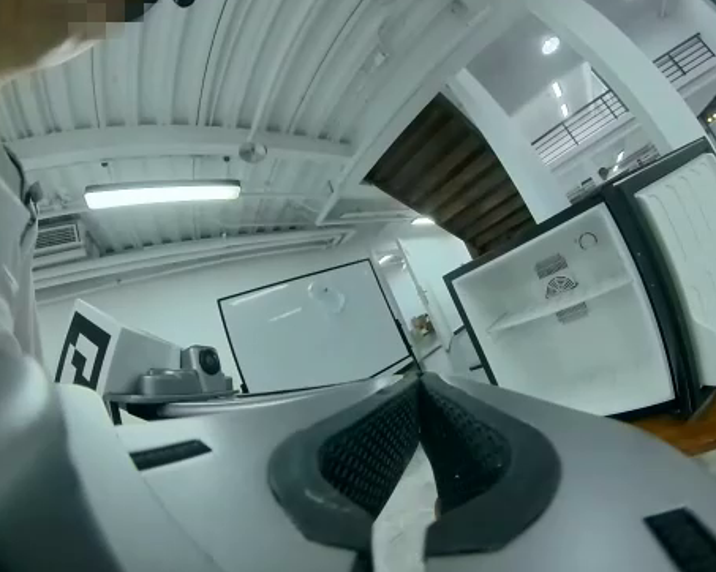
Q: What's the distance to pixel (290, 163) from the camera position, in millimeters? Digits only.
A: 2148
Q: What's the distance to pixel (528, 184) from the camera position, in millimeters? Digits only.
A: 1151
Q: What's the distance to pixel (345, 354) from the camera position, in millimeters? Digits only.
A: 1735
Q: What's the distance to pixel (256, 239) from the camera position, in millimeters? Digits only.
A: 2861
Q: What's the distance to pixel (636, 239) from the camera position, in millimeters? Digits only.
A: 198
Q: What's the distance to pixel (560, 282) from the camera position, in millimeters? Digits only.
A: 479
